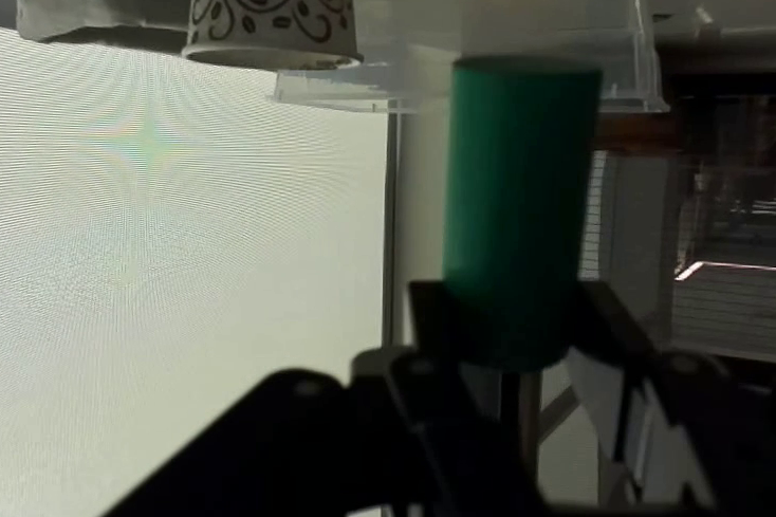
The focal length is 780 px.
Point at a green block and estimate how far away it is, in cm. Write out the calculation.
Location: (522, 196)
Edge pixels: (497, 367), (528, 58)
Size in the image = √((528 − 497)² + (367 − 58)²) = 311 px
True size ≈ 5.9 cm
Distance = focal length × true size / size in the image = 780 × 5.9 / 311 = 14.8 cm
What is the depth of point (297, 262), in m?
1.026
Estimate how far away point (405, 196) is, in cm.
121.4
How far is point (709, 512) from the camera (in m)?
0.089
